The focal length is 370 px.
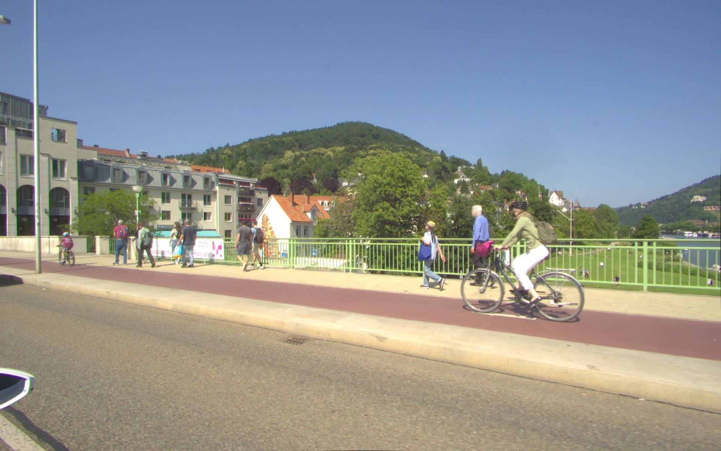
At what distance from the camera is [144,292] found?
8508mm

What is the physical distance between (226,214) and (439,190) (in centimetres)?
4188

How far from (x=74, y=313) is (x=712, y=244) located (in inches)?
486

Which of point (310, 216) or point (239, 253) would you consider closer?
point (239, 253)

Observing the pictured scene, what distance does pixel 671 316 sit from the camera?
573 cm

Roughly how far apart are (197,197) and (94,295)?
5304 centimetres

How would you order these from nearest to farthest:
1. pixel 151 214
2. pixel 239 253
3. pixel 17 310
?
pixel 17 310 < pixel 239 253 < pixel 151 214

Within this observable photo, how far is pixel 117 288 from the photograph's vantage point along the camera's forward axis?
912 cm

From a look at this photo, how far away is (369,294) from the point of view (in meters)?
7.86

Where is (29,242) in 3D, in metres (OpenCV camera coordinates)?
(-23.12, 0.69, 25.69)

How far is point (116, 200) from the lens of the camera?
136 ft

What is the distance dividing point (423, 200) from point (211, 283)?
3085 centimetres

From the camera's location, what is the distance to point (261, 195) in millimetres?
67507

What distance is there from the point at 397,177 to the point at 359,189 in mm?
6659

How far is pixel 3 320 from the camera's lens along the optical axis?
6.54m

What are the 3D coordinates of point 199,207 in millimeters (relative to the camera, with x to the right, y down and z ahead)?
(-25541, -3752, 58467)

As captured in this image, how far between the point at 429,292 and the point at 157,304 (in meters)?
5.79

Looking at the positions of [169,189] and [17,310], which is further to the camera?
[169,189]

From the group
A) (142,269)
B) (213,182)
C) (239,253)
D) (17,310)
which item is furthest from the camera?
(213,182)

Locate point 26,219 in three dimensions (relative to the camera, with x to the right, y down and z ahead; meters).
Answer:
(-39.16, -1.49, 43.21)

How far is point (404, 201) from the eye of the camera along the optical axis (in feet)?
109

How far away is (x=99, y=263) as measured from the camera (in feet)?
52.3

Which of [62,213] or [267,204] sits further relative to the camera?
[267,204]
